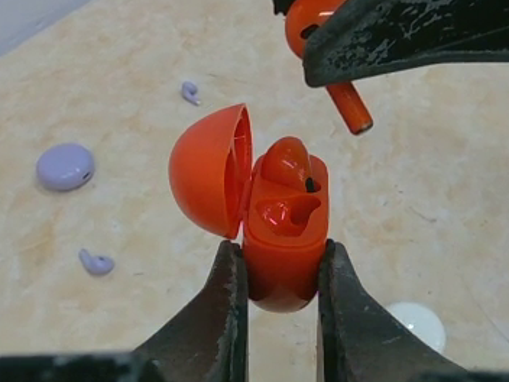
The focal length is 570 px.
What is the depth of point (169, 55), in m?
0.65
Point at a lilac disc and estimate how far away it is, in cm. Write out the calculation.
Pixel: (65, 168)
Opposite edges: (36, 167), (94, 167)
Apparent span = 94 - 36 = 58 px
Actual span ≈ 5.0 cm
Depth = focal length * actual span / apparent span = 570 * 5.0 / 58 = 49.1 cm
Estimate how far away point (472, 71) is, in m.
0.63
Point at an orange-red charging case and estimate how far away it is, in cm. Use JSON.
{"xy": [223, 191], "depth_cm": 12.2}
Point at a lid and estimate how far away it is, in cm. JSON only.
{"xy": [213, 154], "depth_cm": 12.7}
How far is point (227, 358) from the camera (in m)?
0.08
